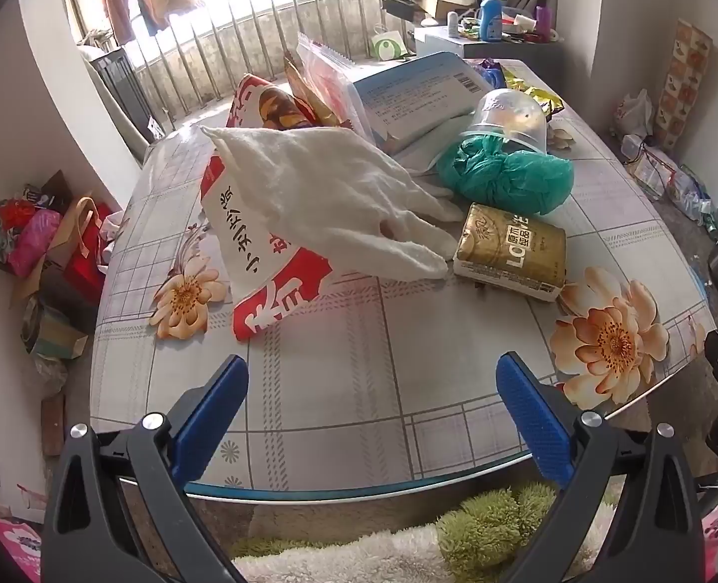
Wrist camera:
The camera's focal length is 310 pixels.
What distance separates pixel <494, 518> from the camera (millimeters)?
Its depth is about 124 mm.
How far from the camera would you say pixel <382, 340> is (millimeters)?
194 mm from the camera.
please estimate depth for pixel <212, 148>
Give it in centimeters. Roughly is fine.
I'd estimate 38 cm.
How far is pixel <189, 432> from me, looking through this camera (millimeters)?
The camera is 67 mm from pixel <189, 432>.
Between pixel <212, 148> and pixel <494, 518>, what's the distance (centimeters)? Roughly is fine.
About 52 cm apart.
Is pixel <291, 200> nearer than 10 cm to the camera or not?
Nope
